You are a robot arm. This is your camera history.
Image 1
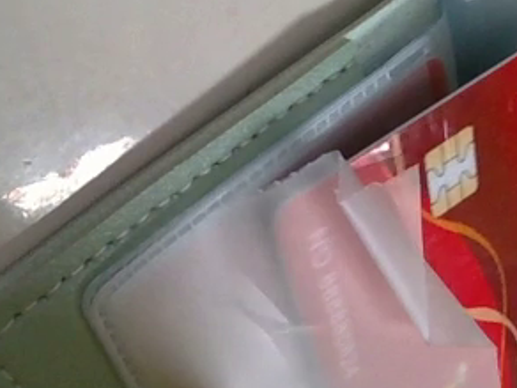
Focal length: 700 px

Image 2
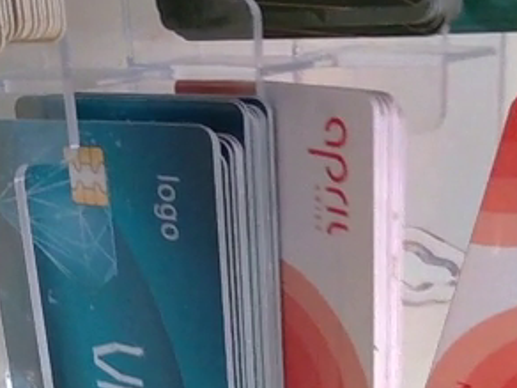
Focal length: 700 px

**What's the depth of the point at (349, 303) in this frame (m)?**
0.124

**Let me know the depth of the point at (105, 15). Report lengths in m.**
0.182

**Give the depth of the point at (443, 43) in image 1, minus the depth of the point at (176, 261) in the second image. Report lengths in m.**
-0.023

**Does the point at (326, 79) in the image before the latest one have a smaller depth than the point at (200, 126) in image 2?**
Yes

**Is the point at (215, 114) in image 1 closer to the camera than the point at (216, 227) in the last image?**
Yes

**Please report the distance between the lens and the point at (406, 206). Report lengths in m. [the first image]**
0.091

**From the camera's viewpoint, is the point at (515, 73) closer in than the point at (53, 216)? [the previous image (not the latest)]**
No

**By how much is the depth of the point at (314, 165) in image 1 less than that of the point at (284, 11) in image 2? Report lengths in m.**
0.038

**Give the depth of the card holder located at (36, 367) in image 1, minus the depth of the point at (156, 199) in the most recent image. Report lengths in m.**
-0.048

